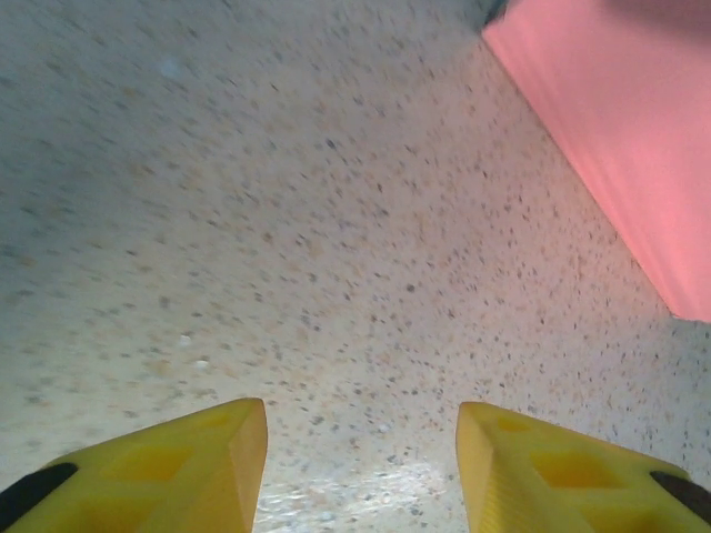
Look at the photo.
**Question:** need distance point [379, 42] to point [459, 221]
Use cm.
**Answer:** approx. 9.5 cm

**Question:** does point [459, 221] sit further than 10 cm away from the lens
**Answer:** yes

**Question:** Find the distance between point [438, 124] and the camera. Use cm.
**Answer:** approx. 21.5 cm

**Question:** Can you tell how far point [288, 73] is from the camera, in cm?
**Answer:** approx. 19.1 cm

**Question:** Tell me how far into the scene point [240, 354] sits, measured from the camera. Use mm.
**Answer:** approx. 171 mm

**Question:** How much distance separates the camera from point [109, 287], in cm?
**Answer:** approx. 15.8 cm

